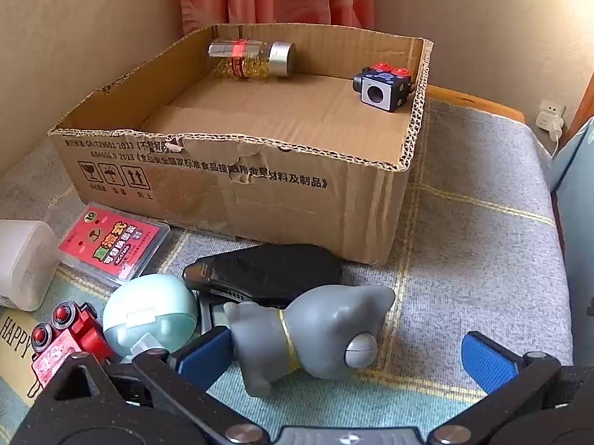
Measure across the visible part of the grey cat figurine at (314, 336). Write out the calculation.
Physical size ≈ 3.9 cm
Opposite edges: (307, 291), (322, 377)
Apparent size = √((322 − 307)² + (377 − 291)²) = 87 px
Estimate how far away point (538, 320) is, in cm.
19.7
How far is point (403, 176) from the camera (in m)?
0.156
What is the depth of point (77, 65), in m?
0.315
